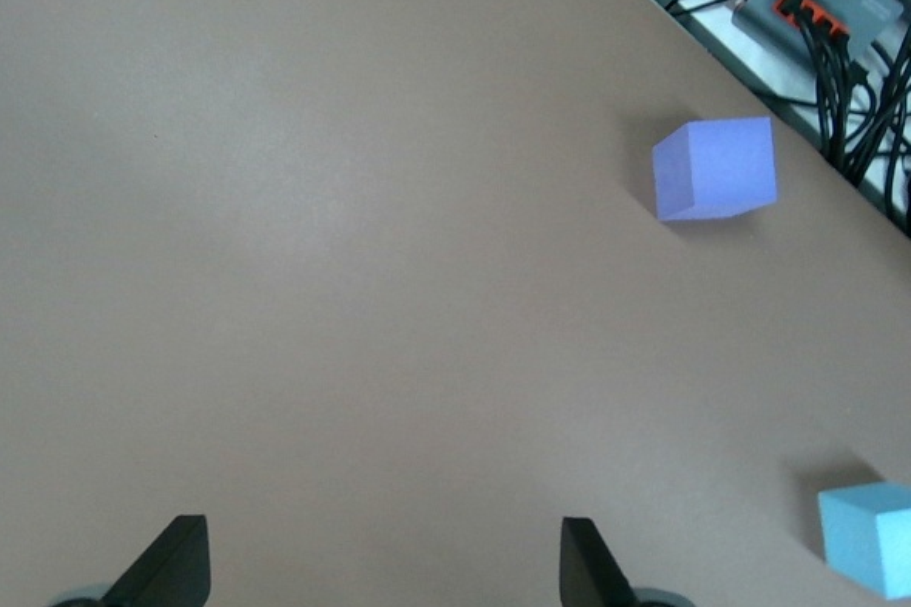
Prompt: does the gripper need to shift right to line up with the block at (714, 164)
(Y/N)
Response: Y

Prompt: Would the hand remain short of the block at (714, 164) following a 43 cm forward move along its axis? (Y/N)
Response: N

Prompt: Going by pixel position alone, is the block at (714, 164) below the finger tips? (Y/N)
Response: N

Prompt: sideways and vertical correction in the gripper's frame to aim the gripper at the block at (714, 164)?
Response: 21.4 cm to the right and 15.2 cm up

